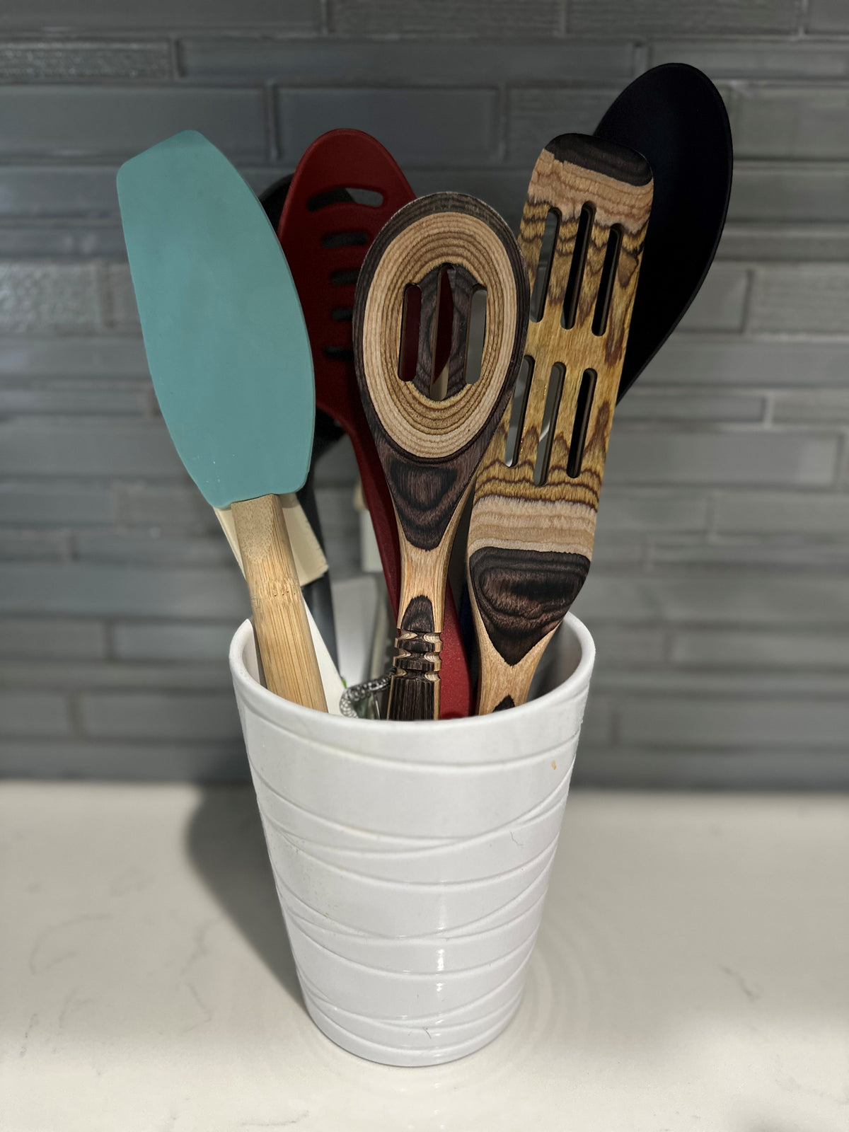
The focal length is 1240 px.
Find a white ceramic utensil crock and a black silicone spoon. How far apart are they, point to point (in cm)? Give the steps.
White ceramic utensil crock: pixel (413, 855), depth ≈ 45.0 cm
Black silicone spoon: pixel (679, 195), depth ≈ 49.2 cm
Difference in the image plane ≈ 27.3 cm
Depth difference = 49.2 − 45.0 = 4.2 cm
Distance = √(difference in the image plane² + depth difference²) = √(27.3² + 4.2²) = 27.6 cm
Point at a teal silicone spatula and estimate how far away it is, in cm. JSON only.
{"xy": [226, 371], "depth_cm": 45.9}
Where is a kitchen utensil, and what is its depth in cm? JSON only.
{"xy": [327, 316], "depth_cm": 51.7}
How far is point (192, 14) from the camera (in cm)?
57.3
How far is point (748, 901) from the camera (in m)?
0.604
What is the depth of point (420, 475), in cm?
46.6
